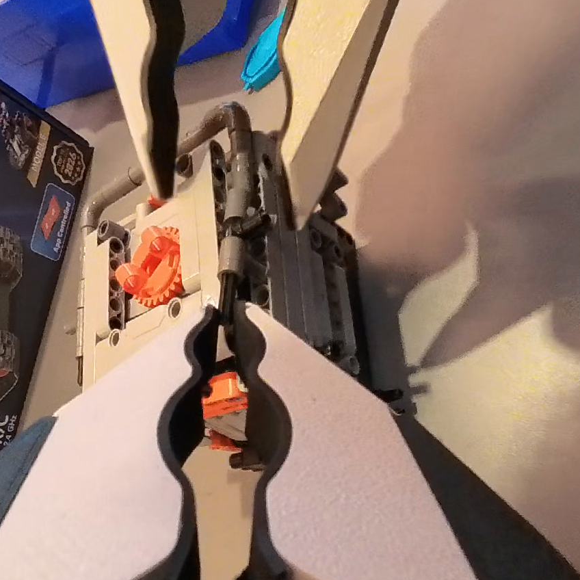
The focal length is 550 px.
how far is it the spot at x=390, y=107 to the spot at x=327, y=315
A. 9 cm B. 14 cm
B
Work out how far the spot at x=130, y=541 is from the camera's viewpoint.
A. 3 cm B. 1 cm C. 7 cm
C
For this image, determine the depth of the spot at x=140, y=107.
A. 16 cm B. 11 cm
A
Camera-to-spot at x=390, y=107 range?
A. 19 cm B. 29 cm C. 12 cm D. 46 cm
B
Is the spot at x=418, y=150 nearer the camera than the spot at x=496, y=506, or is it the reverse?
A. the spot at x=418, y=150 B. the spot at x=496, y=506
B
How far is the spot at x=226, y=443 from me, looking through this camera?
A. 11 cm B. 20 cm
B
